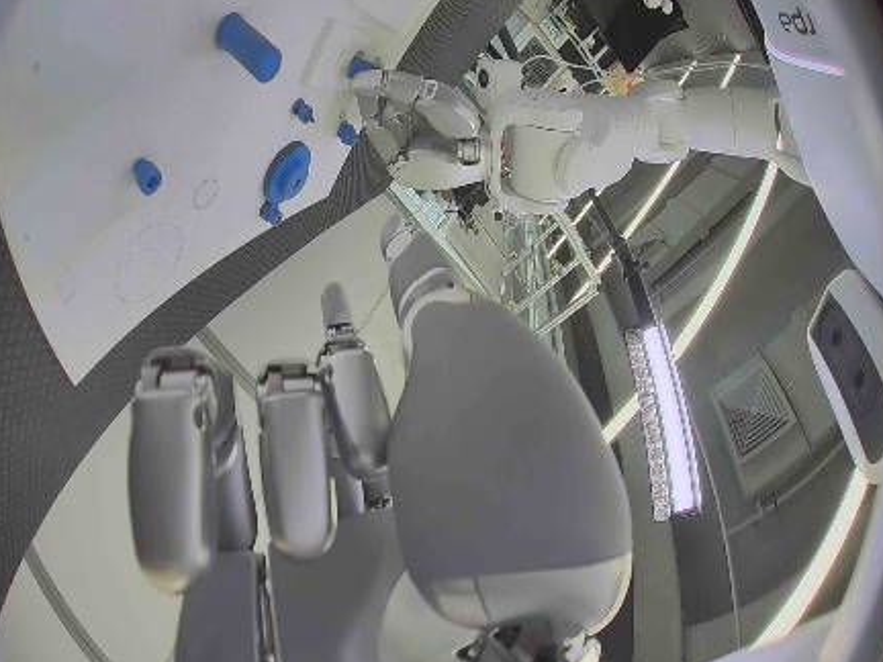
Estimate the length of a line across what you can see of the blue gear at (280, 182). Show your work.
Actual span ~ 8.0 cm
Opposite edges: (260, 214), (305, 146)
Apparent span = sqrt((305 - 260)**2 + (214 - 146)**2) = 82 px
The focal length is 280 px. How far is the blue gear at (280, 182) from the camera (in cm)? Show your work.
Depth = focal length * actual span / apparent span = 280 * 8.0 / 82 = 27.3 cm
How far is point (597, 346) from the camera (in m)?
2.646
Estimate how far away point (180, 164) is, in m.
0.134
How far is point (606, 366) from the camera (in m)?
2.483
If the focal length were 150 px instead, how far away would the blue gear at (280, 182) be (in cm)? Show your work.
Depth = focal length * actual span / apparent span = 150 * 8.0 / 82 = 14.6 cm
